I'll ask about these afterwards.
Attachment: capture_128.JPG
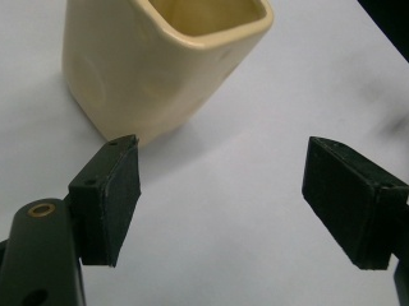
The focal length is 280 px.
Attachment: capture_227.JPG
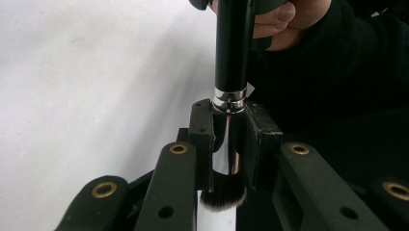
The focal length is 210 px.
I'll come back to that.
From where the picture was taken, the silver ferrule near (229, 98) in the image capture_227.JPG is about 82 millimetres away.
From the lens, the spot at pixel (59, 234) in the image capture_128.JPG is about 60 millimetres away.
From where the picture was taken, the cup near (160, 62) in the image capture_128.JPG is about 118 millimetres away.
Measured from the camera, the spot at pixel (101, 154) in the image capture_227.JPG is 154 millimetres away.
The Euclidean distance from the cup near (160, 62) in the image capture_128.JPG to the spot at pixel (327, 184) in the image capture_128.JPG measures 81 millimetres.
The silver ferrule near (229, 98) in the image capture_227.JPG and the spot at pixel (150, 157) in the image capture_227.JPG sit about 119 millimetres from each other.
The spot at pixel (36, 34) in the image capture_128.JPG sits 205 millimetres from the camera.
